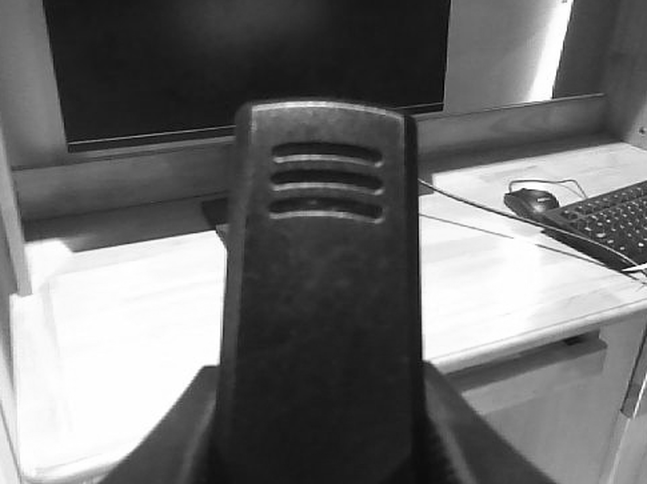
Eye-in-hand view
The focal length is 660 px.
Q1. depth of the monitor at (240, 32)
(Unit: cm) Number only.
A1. 81.1

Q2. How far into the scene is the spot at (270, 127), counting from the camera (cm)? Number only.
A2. 10.8

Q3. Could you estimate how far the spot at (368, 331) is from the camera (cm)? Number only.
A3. 10.2

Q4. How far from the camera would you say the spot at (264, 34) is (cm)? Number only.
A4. 82.4

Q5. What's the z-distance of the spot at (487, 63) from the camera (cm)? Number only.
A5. 182.8

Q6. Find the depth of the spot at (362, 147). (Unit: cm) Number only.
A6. 11.0

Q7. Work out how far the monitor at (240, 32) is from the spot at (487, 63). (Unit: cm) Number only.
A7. 118.2

